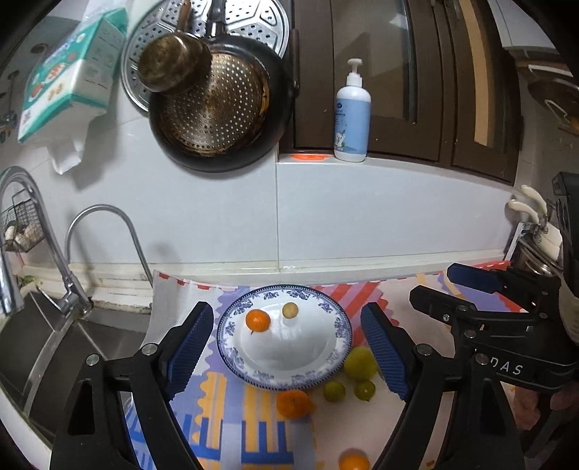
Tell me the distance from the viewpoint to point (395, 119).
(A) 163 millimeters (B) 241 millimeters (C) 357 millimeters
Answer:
C
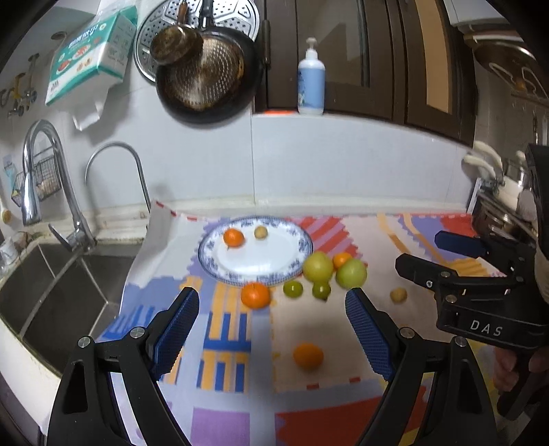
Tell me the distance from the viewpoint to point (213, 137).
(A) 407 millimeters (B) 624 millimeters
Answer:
A
